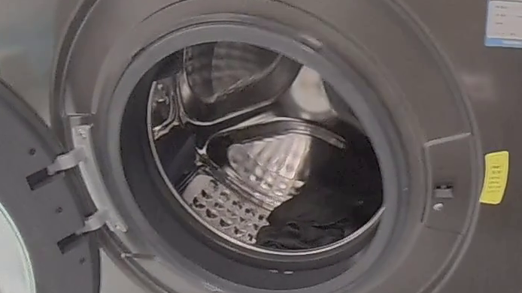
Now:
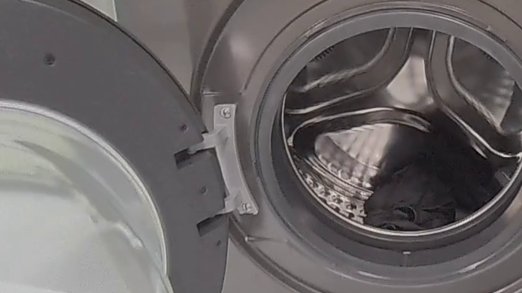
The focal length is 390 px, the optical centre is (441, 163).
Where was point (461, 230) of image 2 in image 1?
[338, 251]
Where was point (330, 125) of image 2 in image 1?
[237, 136]
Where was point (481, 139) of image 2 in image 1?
hidden
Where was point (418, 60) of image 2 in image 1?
[316, 68]
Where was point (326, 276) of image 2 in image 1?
out of view
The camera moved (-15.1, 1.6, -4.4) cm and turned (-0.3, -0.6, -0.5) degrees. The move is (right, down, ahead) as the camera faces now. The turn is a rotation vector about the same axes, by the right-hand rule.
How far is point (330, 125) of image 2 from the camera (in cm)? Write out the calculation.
In image 1: (237, 136)
Lens distortion: too large to triangulate
Depth by eye: about 69.7 cm
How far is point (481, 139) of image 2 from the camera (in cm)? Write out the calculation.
In image 1: hidden, so can't triangulate
Depth by eye: about 71.2 cm
